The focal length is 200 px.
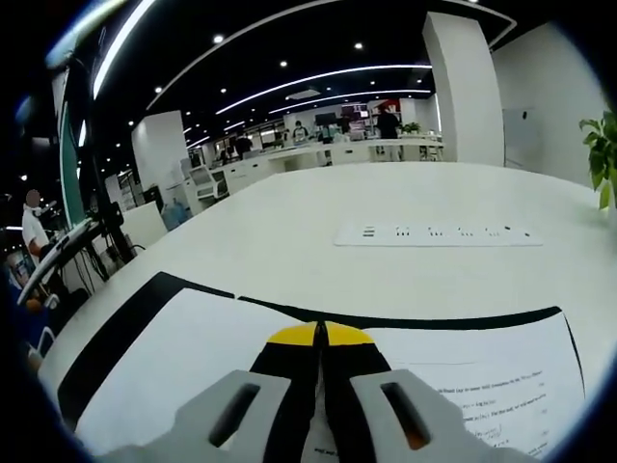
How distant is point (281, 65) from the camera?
9.569ft

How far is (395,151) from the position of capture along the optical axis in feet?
12.77

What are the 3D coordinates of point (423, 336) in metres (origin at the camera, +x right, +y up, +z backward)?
(0.063, -0.058, -0.098)

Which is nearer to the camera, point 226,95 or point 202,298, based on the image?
point 202,298

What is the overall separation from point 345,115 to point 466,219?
4.86 meters

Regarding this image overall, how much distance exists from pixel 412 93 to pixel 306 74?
128.90 inches

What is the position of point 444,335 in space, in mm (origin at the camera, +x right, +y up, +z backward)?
(76, -58, -93)

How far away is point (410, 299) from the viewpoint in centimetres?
13.9

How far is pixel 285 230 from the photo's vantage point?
0.29 m

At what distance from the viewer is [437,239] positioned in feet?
0.66

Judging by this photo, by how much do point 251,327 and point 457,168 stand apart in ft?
2.27

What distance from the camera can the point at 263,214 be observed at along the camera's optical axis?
38.1 cm

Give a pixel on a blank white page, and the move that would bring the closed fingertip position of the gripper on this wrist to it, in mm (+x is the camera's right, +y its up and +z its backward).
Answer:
(194, 358), offset (-94, -27, 16)

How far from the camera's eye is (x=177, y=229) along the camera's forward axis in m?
0.43

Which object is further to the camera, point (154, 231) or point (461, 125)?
point (461, 125)

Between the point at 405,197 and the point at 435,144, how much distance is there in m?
1.98

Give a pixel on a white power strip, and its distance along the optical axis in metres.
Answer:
(439, 234), 0.209 metres

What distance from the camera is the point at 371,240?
0.23m

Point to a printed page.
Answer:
(491, 387)

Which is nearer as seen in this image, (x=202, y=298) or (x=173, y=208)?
(x=202, y=298)
